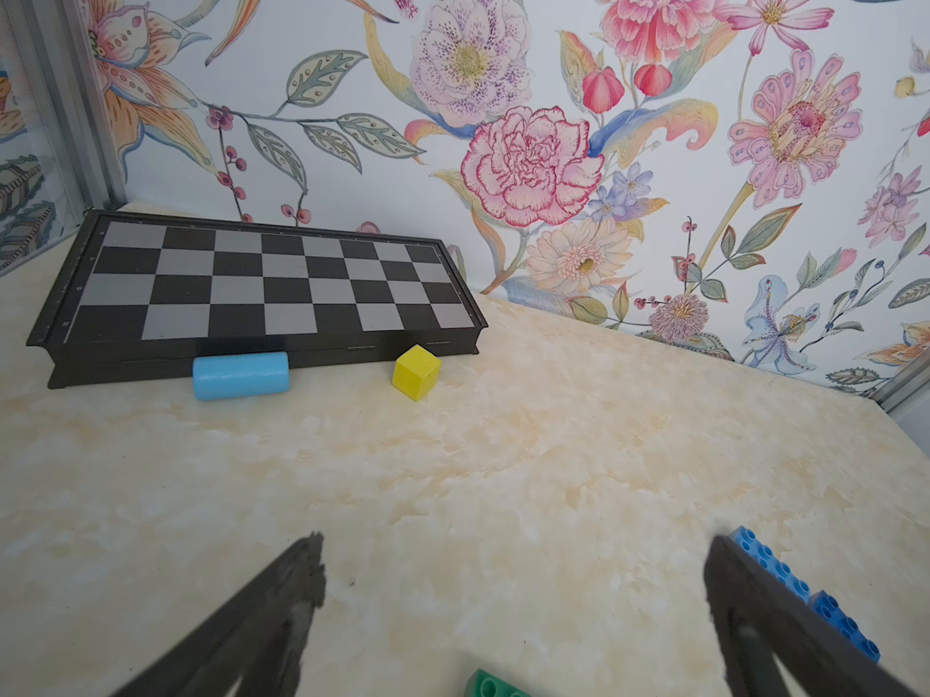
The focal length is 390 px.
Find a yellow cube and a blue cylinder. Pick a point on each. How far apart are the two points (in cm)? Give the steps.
Yellow cube: at (417, 372), depth ≈ 33.4 cm
Blue cylinder: at (240, 375), depth ≈ 28.1 cm
Offset across the image ≈ 11.3 cm
Depth offset = 33.4 - 28.1 = 5.3 cm
Distance = √(offset across the image² + depth offset²) = √(11.3² + 5.3²) = 12.5 cm
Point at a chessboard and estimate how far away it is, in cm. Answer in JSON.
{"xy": [264, 282], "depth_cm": 33.6}
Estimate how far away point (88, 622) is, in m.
0.187
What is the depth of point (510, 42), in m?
0.378
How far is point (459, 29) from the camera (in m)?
0.370
